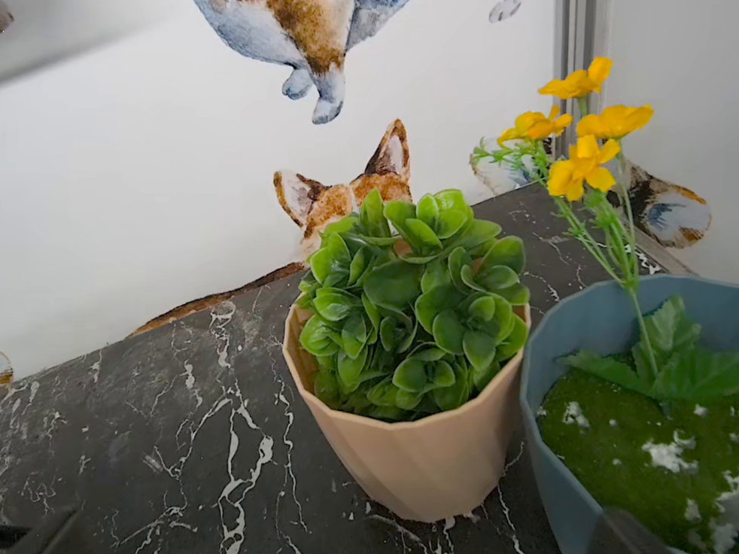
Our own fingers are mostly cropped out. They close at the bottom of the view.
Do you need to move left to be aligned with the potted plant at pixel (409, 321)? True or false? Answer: False.
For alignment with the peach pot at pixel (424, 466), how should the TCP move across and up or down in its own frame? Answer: 0.041 m to the right, then 0.119 m down.
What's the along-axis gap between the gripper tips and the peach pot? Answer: 0.119 m.
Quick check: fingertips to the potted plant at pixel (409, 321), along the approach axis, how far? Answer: 0.142 m.
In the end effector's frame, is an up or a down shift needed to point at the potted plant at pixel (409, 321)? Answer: Down.
